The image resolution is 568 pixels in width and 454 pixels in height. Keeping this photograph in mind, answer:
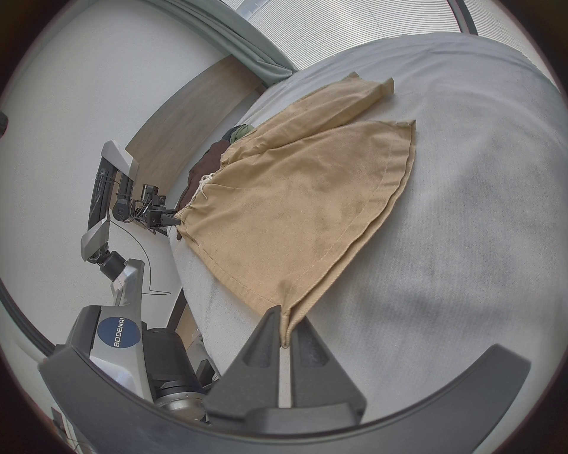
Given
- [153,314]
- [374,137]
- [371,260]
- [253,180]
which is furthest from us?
[153,314]

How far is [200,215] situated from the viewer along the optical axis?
31.8cm

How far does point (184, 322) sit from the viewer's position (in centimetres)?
98.6

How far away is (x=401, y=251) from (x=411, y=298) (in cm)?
3.2

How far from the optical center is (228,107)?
0.93 meters

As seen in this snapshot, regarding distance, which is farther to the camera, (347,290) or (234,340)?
(234,340)

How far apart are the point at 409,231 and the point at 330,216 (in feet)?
0.22

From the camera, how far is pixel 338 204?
137 mm

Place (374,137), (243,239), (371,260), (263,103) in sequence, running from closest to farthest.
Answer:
(371,260), (374,137), (243,239), (263,103)

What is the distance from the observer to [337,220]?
5.07 inches

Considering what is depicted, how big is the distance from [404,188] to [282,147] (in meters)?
0.20

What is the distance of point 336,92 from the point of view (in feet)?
0.76

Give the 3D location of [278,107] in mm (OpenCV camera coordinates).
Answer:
(-15, -440, 477)

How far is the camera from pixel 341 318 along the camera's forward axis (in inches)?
3.77

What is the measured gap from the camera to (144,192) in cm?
37.5

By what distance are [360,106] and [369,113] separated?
17mm

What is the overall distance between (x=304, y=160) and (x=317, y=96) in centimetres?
22.9

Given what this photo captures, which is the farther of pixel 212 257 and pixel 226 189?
pixel 226 189

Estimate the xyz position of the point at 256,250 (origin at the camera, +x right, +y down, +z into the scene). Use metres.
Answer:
(-0.030, 0.027, 0.177)

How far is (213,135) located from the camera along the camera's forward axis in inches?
36.31

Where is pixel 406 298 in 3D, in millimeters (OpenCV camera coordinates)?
(78, 45, 75)

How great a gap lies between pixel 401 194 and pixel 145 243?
1.24 metres

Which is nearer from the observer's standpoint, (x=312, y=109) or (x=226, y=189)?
(x=312, y=109)
